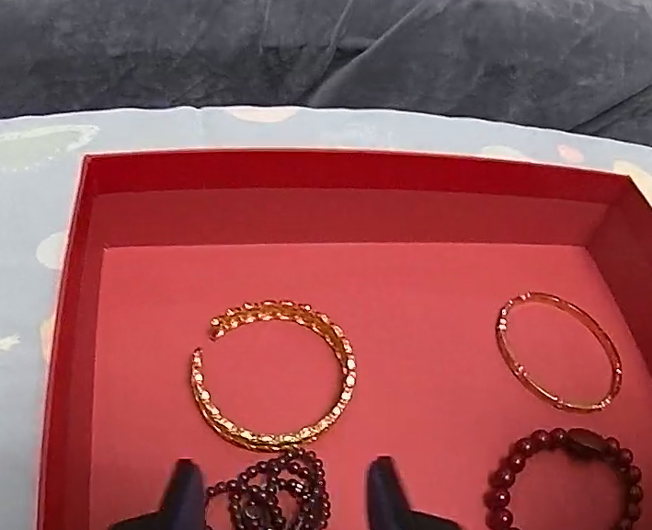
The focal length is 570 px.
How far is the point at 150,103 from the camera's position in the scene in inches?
26.65

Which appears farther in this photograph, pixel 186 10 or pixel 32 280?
pixel 186 10

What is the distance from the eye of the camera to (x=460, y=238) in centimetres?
25.4

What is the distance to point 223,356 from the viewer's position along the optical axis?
7.75 inches

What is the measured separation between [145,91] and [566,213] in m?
0.56

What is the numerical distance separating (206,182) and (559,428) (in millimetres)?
161

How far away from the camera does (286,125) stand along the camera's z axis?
0.30 meters

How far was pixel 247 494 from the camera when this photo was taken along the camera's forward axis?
0.532ft

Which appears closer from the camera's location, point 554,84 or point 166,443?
point 166,443

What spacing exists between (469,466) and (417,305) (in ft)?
0.23

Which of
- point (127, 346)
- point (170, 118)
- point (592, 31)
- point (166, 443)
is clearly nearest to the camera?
point (166, 443)

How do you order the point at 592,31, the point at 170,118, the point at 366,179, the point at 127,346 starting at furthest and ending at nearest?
the point at 592,31 → the point at 170,118 → the point at 366,179 → the point at 127,346

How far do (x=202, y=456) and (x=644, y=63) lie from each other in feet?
3.12

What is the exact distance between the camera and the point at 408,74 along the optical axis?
29.17 inches

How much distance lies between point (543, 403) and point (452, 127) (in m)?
0.18

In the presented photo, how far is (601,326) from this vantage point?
0.24 metres

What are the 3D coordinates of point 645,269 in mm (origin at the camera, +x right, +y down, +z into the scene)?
(148, -2, 232)

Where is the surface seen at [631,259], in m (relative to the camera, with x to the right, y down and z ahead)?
(0.145, -0.006, 0.242)

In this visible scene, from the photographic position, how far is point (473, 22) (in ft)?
2.36

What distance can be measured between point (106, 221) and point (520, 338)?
0.17 m

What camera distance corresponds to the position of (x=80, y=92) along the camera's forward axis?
2.079 feet

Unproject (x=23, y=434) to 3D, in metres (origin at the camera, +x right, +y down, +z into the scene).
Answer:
(-0.101, 0.055, 0.164)

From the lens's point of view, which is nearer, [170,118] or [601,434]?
[601,434]
